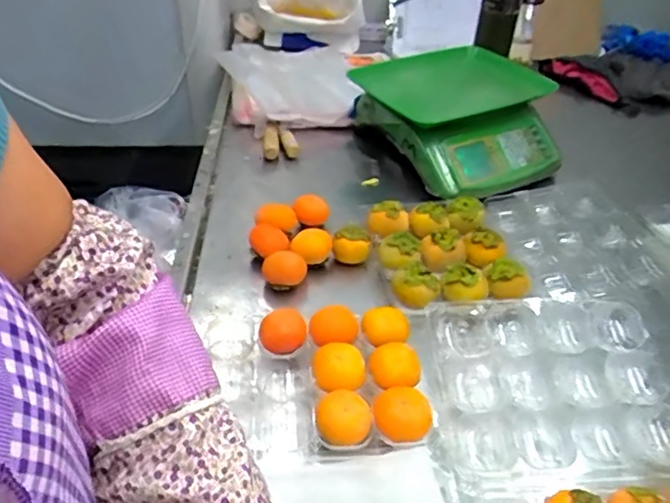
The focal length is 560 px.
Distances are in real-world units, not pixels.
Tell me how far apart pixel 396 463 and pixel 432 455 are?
3.2 centimetres

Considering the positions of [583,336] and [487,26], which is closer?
[583,336]

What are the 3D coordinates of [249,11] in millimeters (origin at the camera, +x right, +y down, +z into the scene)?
(-215, -603, 1407)

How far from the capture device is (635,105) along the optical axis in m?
1.002

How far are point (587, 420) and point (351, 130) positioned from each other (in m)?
0.682

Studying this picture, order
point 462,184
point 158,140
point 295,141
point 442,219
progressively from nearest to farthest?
point 442,219 < point 462,184 < point 295,141 < point 158,140

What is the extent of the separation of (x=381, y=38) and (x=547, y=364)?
1136 mm

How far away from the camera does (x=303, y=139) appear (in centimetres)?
104.6

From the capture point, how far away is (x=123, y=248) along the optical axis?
329 mm

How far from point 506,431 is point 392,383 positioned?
109mm

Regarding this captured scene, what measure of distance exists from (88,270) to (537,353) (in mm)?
416

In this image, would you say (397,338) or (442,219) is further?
(442,219)

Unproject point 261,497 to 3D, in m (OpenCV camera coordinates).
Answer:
(-0.041, 0.138, 0.314)

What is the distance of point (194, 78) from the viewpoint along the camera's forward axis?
1.228 m

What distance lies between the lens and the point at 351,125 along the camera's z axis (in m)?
1.037

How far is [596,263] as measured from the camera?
699 millimetres

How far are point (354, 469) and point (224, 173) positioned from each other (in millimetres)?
569

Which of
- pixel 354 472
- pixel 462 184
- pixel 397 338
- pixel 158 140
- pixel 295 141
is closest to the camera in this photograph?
pixel 354 472

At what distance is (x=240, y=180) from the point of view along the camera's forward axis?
890mm

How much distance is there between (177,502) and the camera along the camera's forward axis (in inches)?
11.62

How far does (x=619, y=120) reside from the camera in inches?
42.78

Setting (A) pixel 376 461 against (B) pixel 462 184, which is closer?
(A) pixel 376 461

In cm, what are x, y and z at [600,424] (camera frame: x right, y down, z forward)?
(24.2, 15.7, 50.9)
